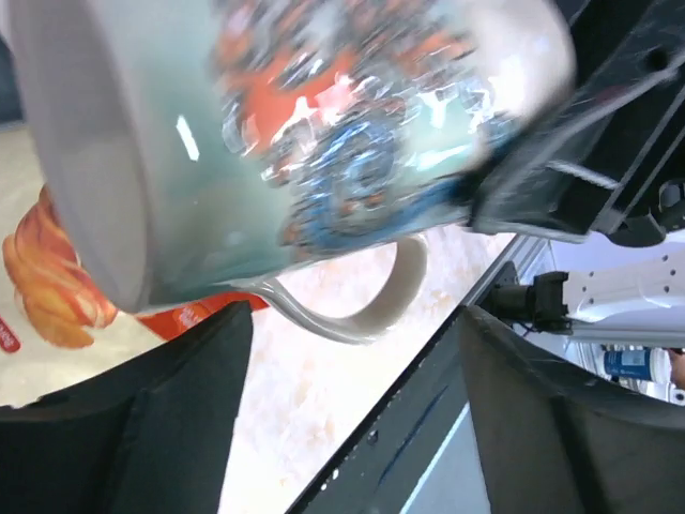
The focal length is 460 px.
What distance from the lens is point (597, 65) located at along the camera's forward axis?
5.57 inches

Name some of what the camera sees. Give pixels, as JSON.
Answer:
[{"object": "mug", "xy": [265, 140]}]

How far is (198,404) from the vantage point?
10.2 cm

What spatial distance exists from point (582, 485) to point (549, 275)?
675 millimetres

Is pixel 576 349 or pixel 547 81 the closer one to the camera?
pixel 547 81

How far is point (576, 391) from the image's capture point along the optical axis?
80 millimetres

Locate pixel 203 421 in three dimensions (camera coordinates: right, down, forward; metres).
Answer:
(-0.032, 0.038, 0.106)

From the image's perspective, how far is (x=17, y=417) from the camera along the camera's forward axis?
0.06 m

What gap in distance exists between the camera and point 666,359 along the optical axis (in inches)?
46.53

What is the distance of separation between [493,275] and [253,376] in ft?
1.63

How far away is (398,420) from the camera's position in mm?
554

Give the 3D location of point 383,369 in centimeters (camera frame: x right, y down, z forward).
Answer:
(4.9, 13.3, 54.4)

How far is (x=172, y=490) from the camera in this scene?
8.9 centimetres

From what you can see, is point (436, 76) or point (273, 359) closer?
point (436, 76)

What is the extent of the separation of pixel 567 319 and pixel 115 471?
0.68 m

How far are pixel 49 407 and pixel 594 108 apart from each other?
0.15 meters

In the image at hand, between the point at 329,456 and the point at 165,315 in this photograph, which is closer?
the point at 165,315

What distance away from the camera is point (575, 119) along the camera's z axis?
136 millimetres
